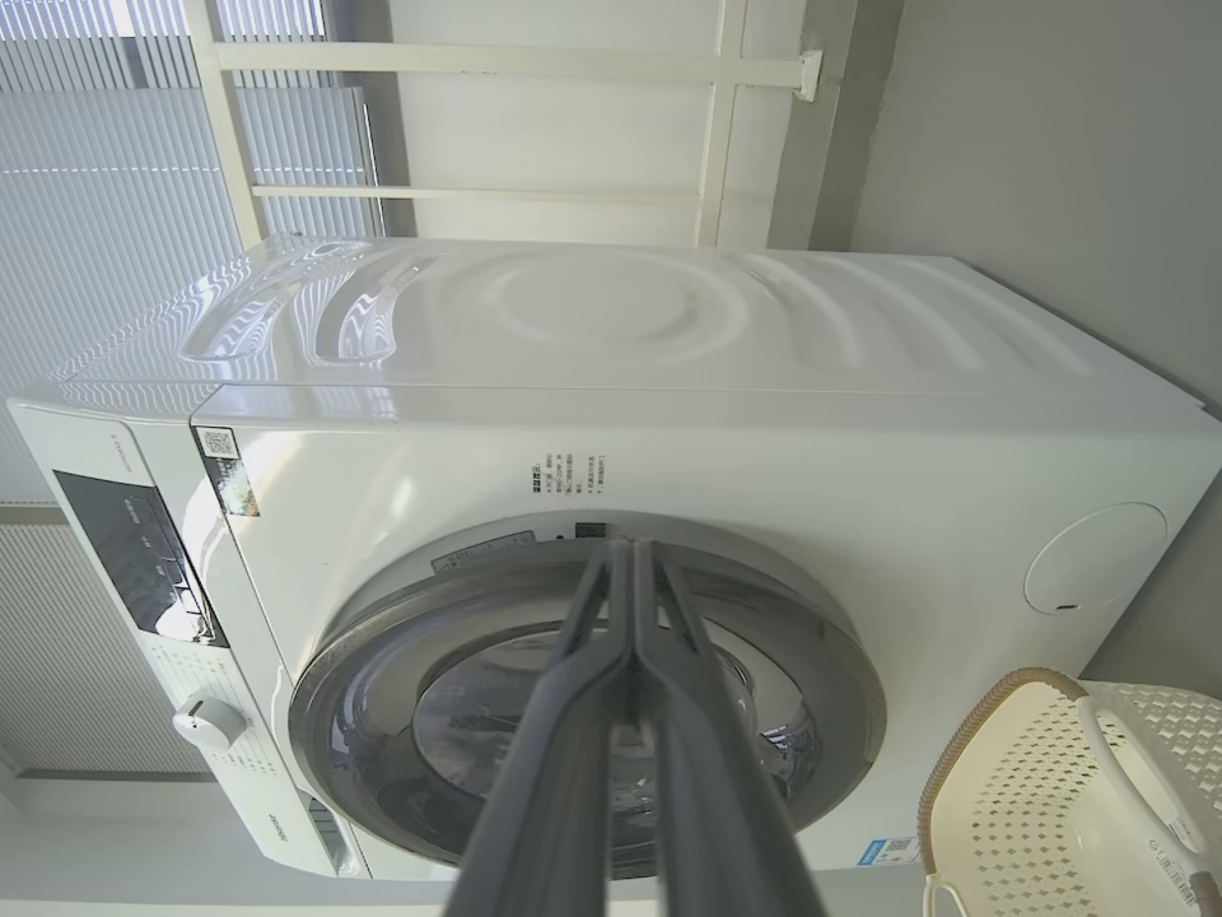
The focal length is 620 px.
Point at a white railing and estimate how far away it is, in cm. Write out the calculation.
Position in the image: (723, 68)
Endpoints: (210, 124), (731, 124)
Apparent span = 731 − 210 = 521 px
Real span ≈ 75.5 cm
Depth = focal length × real span / apparent span = 620 × 75.5 / 521 = 89.8 cm
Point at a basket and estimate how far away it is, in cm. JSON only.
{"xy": [1035, 817], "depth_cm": 52.1}
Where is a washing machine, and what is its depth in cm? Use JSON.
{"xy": [350, 454], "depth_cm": 35.3}
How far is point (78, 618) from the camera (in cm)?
139.2
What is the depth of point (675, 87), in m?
0.925
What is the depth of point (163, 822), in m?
1.565
